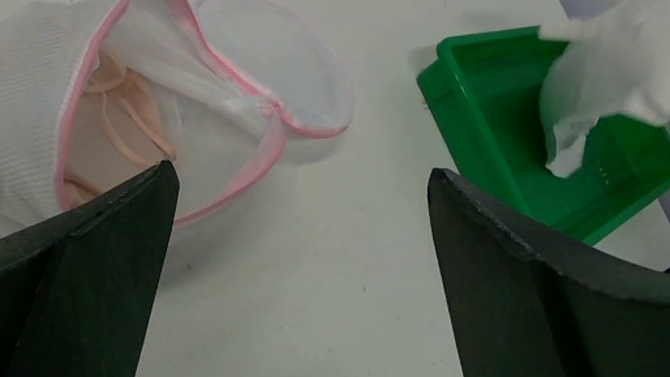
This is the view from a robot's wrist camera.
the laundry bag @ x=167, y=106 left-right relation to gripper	left
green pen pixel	Not in frame
